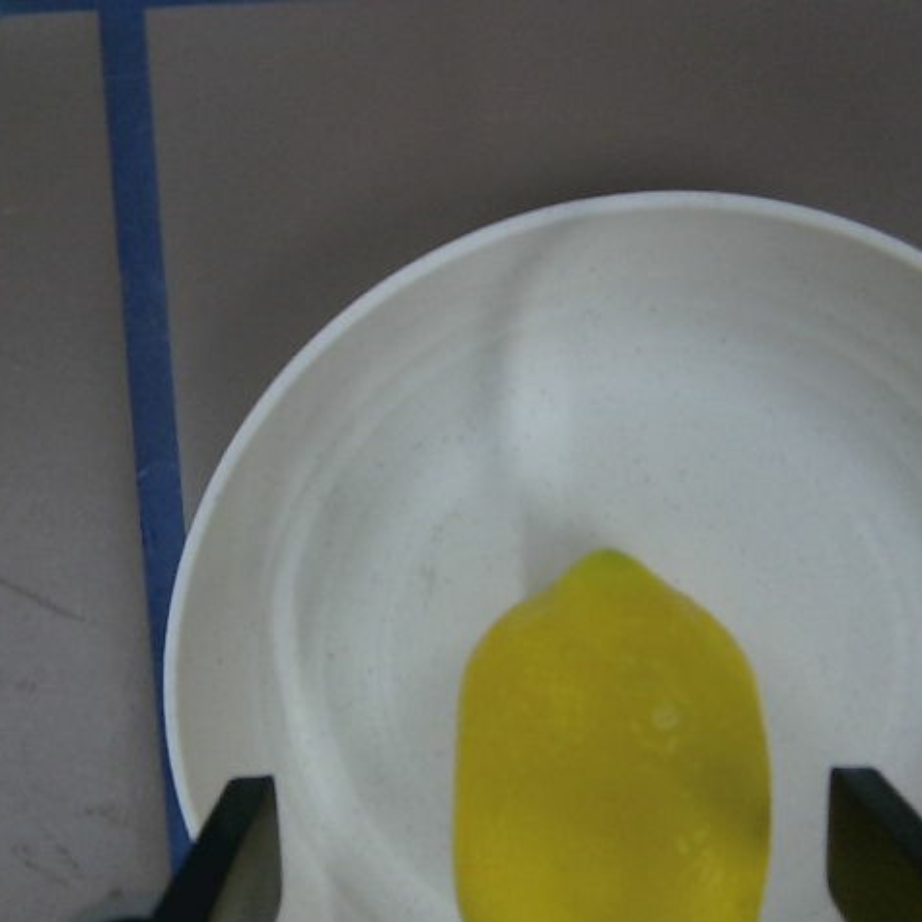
How far does the arm still need to advance before the fingertips are even with the plate at (745, 393)?
[1] 176 mm
[2] 107 mm
[3] 40 mm
[4] 66 mm
=> 3
The plate at (745, 393) - right of the hand or not?
[1] Yes
[2] No
=> 1
To get my fingers lined up with the lemon at (613, 763), which way and how far do I move sideways?
=> Right 9 mm
